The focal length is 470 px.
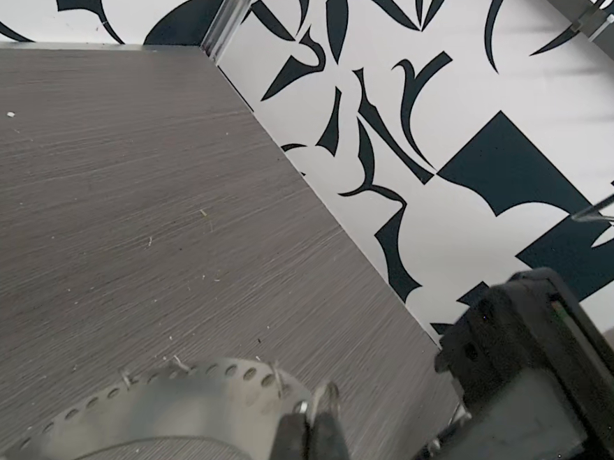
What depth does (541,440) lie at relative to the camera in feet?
0.40

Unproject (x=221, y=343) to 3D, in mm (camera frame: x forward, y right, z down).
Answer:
(526, -93, 113)

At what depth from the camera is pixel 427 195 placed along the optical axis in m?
0.77

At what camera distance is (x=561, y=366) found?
0.430 ft

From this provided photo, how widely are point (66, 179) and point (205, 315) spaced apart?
0.702 feet

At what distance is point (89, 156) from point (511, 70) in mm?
577

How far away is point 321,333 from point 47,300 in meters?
0.32

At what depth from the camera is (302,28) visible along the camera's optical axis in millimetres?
808

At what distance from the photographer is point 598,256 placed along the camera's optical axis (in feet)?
2.15

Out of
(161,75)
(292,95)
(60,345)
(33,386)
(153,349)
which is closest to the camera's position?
(33,386)

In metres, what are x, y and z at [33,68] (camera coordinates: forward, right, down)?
(0.594, -0.360, -0.201)

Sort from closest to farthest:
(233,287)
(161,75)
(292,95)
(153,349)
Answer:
(153,349), (233,287), (161,75), (292,95)

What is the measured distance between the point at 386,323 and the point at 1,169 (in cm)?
53.2

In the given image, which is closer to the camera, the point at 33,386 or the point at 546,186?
the point at 33,386

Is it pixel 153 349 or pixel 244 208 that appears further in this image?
pixel 244 208

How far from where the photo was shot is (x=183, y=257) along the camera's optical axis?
56.2 cm

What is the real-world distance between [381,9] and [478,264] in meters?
0.41

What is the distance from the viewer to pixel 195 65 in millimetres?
825

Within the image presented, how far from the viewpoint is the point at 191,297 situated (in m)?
0.54

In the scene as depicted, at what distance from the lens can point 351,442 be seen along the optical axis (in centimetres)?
55.4

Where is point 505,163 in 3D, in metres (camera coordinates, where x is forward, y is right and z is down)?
(0.687, 0.293, -0.095)

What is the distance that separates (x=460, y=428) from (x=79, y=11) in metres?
0.74

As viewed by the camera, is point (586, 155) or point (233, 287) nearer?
point (233, 287)
